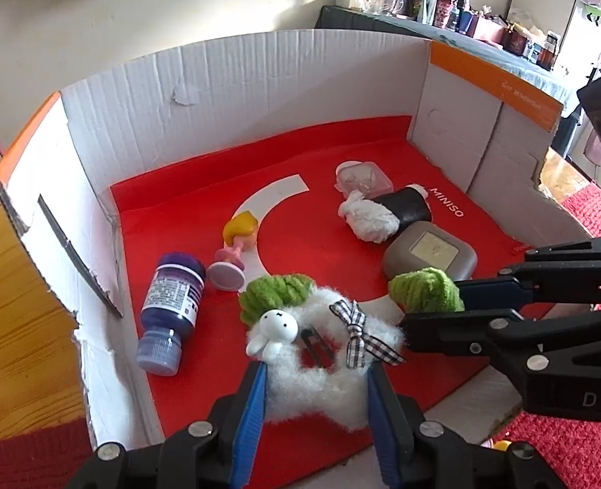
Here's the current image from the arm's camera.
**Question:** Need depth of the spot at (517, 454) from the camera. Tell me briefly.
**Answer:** About 5.2 cm.

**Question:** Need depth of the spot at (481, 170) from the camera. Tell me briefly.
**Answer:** About 22.0 cm.

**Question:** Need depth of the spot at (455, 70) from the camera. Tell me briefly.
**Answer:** About 20.5 cm.

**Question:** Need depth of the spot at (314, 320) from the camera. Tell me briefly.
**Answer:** About 12.6 cm.

